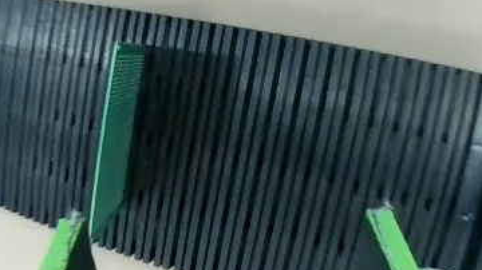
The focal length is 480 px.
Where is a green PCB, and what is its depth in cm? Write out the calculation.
Pixel: (127, 59)
Opposite edges: (103, 228), (130, 44)
Apparent span = √((130 − 103)² + (228 − 44)²) = 186 px
Physical span ≈ 12.1 cm
Distance = focal length × physical span ÷ apparent span = 480 × 12.1 ÷ 186 = 31.2 cm
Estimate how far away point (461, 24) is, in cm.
29.6
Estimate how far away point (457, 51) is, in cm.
29.7
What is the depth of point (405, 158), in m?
0.286
